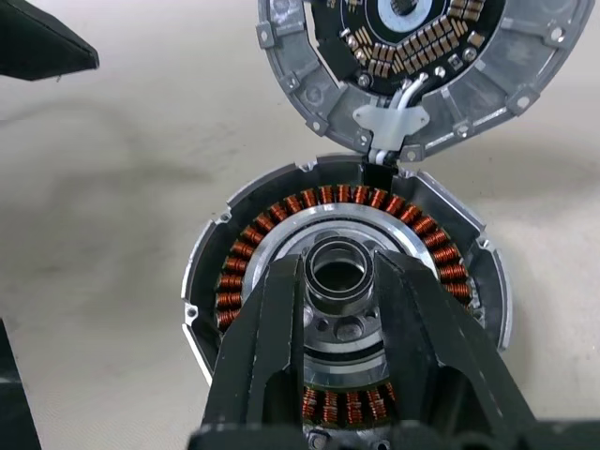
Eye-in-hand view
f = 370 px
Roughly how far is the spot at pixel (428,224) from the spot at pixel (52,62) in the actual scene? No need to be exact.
14 centimetres
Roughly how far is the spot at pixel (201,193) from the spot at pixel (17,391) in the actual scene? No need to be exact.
10 centimetres
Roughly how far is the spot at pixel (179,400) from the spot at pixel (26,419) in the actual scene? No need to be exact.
6 centimetres
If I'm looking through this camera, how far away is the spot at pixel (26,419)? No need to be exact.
13 centimetres
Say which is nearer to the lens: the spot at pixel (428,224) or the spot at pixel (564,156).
the spot at pixel (428,224)
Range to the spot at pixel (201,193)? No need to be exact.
17 centimetres
